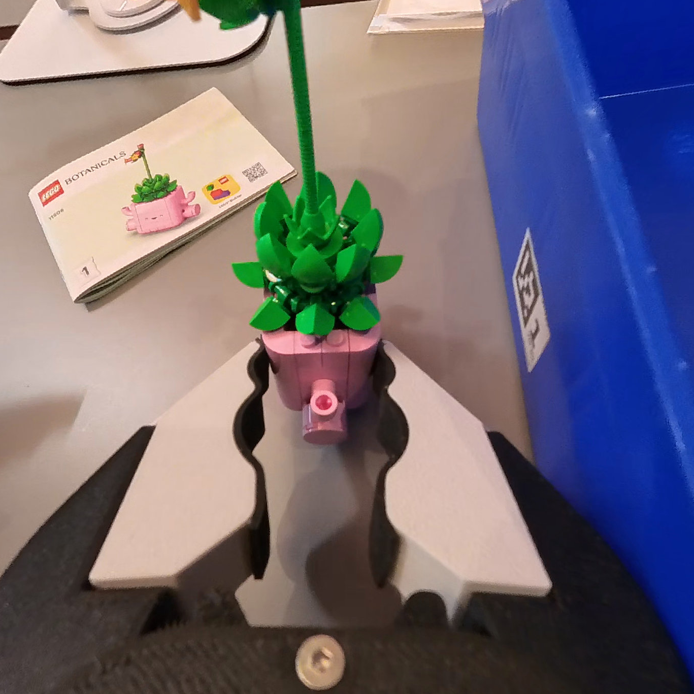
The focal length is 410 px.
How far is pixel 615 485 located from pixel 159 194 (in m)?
0.247

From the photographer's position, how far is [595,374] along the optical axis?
0.082 meters

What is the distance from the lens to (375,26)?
27.8cm

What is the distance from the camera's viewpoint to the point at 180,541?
0.064 meters

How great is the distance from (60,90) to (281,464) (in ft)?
1.086

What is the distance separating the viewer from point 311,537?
144mm

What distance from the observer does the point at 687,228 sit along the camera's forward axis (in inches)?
7.02

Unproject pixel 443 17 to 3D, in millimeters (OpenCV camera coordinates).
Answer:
(58, -200, 274)

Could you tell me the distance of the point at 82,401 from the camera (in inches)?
7.18

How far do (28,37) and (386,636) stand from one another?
483 mm

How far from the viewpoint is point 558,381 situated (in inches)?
4.34

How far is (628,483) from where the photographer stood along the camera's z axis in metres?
0.069

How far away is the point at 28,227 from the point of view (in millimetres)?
242

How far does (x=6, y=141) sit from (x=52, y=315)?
0.170m

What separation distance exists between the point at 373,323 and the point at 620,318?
6.3cm

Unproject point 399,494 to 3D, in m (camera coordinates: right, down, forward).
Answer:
(0.010, 0.028, 0.075)

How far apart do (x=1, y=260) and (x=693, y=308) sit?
34.0 centimetres

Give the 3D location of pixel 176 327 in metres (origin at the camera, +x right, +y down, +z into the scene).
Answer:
(-0.083, -0.008, 0.195)
